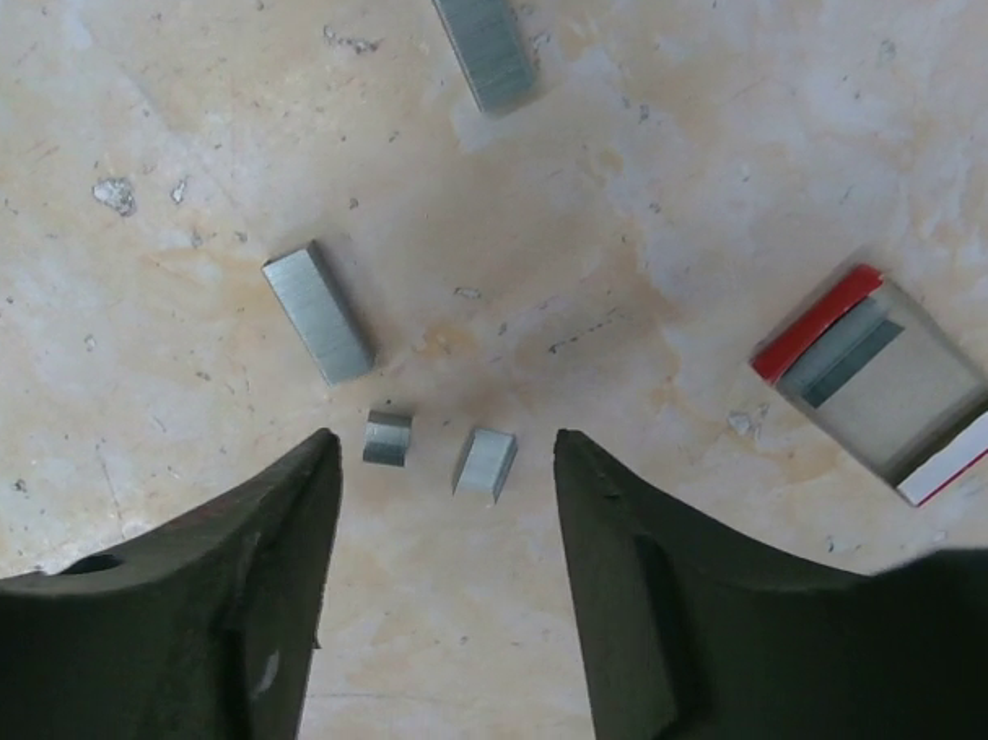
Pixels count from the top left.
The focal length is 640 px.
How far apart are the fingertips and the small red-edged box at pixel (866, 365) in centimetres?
Distance is 11.7 centimeters.

